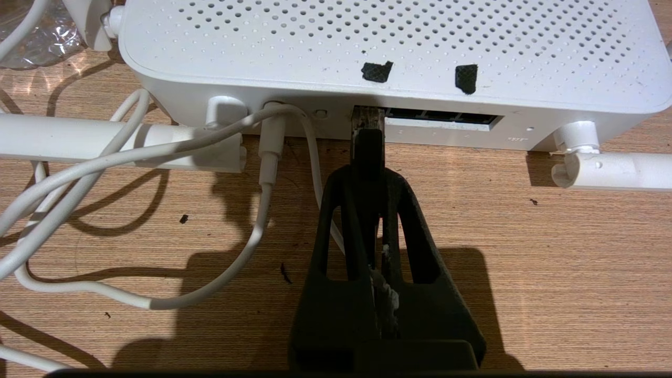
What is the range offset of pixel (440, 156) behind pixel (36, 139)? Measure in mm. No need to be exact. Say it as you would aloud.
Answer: thirty-five millimetres
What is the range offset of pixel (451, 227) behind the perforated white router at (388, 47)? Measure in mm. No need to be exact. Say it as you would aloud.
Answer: twenty millimetres
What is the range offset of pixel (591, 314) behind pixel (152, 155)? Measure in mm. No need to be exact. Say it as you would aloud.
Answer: thirty-seven millimetres
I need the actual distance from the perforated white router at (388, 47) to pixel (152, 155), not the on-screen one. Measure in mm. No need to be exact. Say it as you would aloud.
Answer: eighty-one millimetres
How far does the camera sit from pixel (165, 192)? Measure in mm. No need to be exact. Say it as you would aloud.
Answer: one hundred thirty-one millimetres
